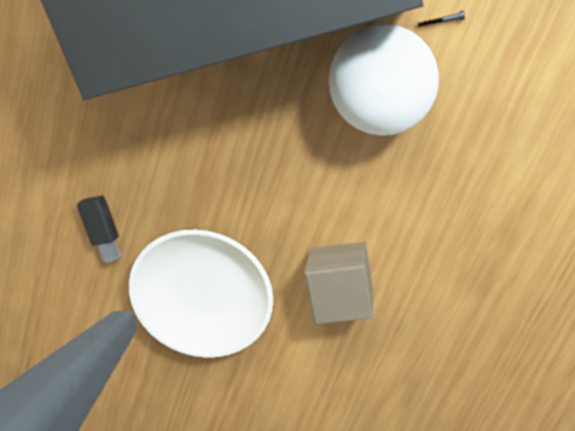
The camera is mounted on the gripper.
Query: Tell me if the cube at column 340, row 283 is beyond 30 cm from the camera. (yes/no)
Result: Yes
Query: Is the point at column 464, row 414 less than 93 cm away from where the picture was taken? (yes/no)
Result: Yes
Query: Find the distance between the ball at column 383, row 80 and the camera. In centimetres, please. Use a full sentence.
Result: Relative to the camera, the ball at column 383, row 80 sits at a depth of 31.2 cm.
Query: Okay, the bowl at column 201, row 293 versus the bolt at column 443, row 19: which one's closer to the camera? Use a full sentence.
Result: Of the bowl at column 201, row 293 and the bolt at column 443, row 19, the one in front from the camera's view is the bolt.
